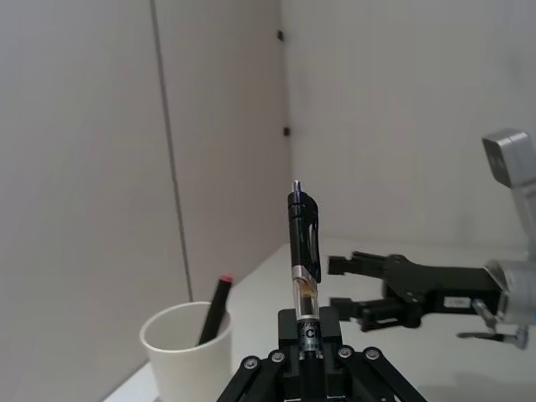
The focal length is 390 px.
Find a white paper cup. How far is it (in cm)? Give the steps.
Location: (188, 359)
Endpoints: (155, 378), (231, 353)
Size in the image = sqrt((231 - 155)**2 + (378 - 353)**2) = 80 px
Real size ~ 6.9 cm
Depth = focal length * real size / size in the image = 390 * 6.9 / 80 = 33.6 cm
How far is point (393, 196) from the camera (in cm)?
83.9
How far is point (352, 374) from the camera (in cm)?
14.1
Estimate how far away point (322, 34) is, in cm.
80.2
